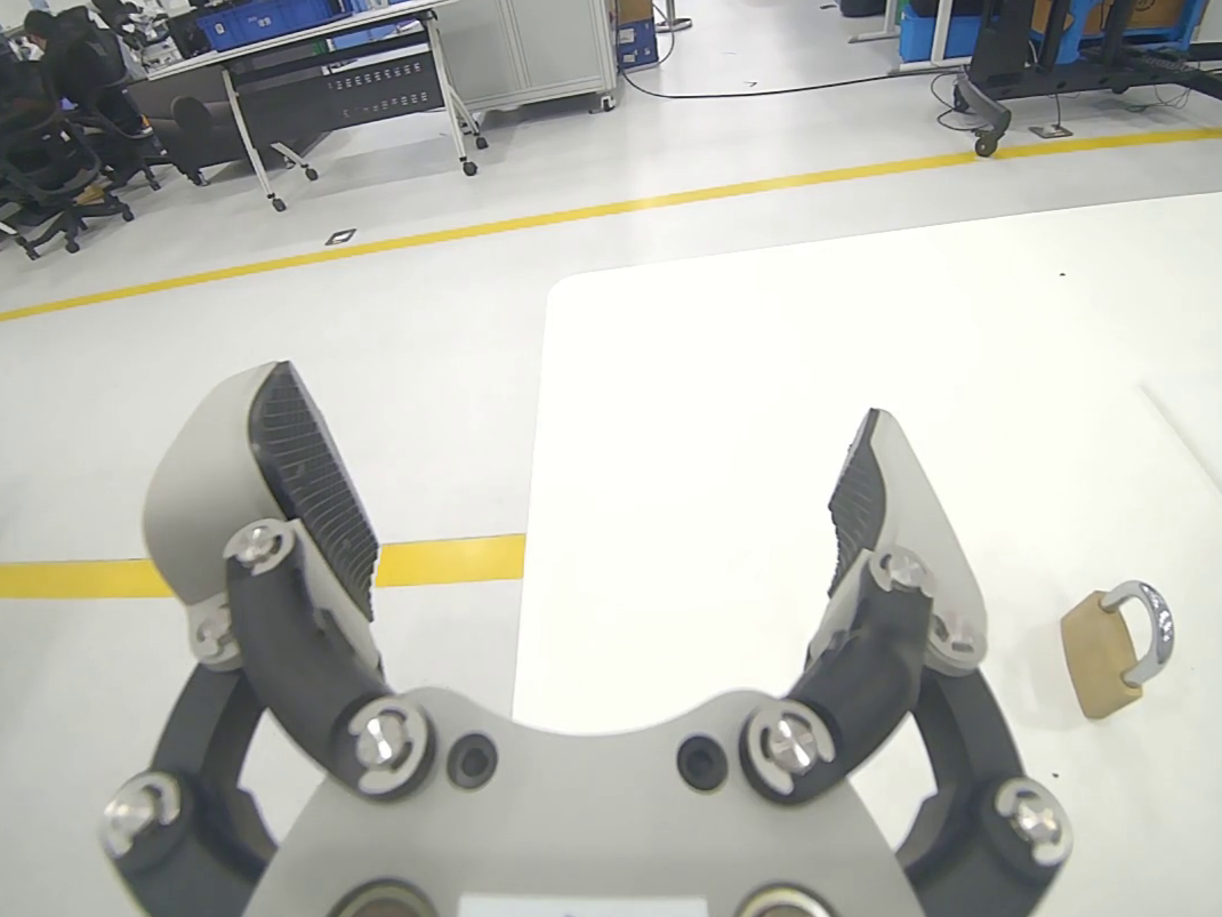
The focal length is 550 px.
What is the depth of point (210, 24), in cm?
221.1
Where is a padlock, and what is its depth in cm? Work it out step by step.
Location: (1114, 653)
Endpoints: (1102, 591), (1139, 698)
Size in the image = √((1139 - 1102)² + (698 - 591)²) = 113 px
Physical size ≈ 4.3 cm
Depth = focal length × physical size / size in the image = 550 × 4.3 / 113 = 20.9 cm
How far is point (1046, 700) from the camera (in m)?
0.231
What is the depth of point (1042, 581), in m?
0.265
